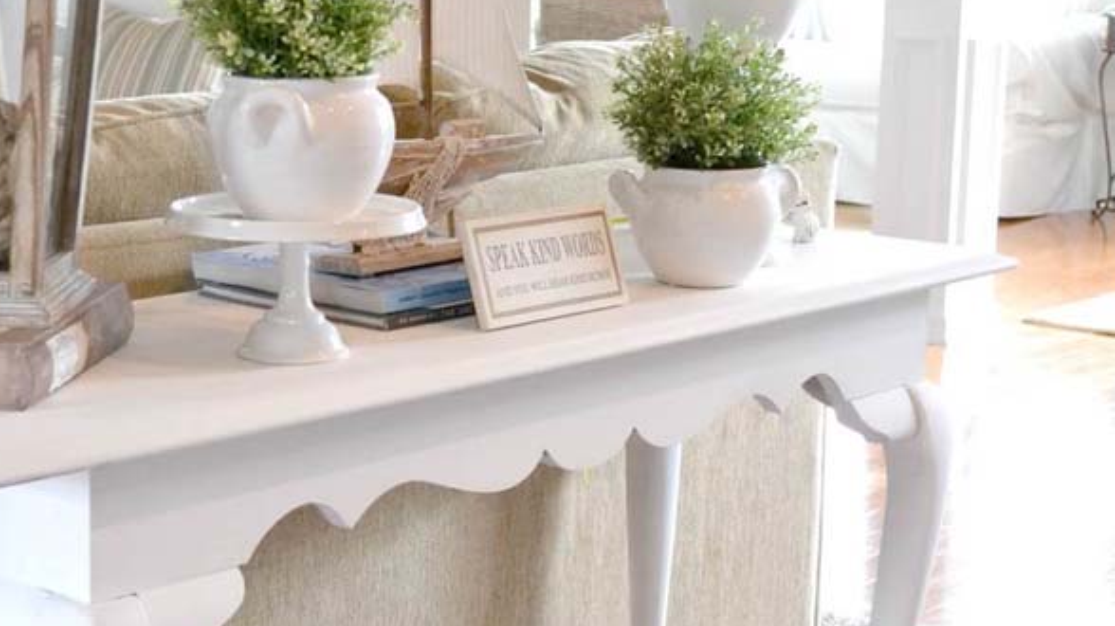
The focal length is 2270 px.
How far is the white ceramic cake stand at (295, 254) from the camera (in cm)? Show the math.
Endpoints: (173, 221), (426, 221)
Actual size ≈ 19.6 cm
Apparent size = 426 - 173 = 253 px
Depth = focal length · actual size / apparent size = 2270 · 19.6 / 253 = 175.9 cm
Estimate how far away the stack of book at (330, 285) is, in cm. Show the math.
Endpoints: (194, 284), (471, 296)
Actual size ≈ 23.6 cm
Apparent size = √((471 - 194)² + (296 - 284)²) = 277 px
Depth = focal length · actual size / apparent size = 2270 · 23.6 / 277 = 193.4 cm
